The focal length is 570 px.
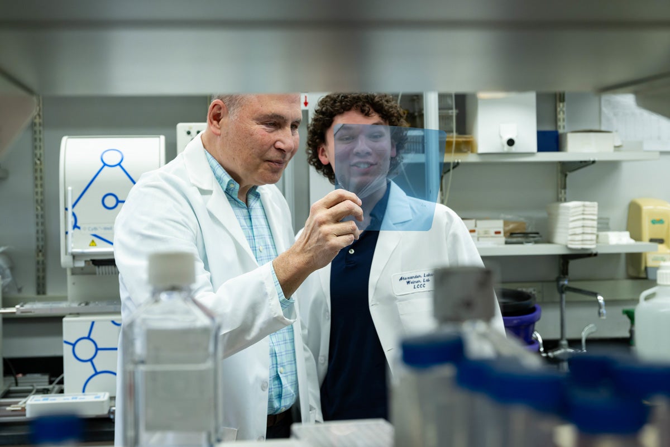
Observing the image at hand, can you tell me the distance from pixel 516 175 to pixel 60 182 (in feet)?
8.24

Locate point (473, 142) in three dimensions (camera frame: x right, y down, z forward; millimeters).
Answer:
(739, -430, 3059)

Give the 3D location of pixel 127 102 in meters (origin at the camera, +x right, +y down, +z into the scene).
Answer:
(-1.23, -0.72, 3.40)

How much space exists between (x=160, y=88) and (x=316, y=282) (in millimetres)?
1023

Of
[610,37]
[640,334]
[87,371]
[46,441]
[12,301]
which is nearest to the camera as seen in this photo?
[46,441]

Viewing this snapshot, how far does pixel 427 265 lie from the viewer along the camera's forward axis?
5.57 ft

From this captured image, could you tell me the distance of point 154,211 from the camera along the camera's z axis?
1346mm

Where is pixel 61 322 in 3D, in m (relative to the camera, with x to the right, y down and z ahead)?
(-1.57, 0.57, 3.29)

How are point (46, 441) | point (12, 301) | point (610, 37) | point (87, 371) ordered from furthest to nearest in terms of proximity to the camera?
point (12, 301) → point (87, 371) → point (610, 37) → point (46, 441)

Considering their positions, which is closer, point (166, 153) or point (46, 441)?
point (46, 441)

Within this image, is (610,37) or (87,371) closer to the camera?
(610,37)

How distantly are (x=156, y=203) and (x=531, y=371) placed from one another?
1121mm

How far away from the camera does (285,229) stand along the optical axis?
183 cm

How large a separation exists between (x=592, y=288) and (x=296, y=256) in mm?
2818

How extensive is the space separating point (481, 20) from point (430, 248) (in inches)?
45.9

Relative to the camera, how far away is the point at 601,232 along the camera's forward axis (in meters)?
3.12

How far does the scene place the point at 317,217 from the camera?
50.5 inches

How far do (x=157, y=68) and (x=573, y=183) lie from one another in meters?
3.28

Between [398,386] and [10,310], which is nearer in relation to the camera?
[398,386]

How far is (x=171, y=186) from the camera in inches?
56.4

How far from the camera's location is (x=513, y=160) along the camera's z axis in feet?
9.81

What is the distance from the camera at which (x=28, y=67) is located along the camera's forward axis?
2.17 feet

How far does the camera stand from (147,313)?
1.83 feet
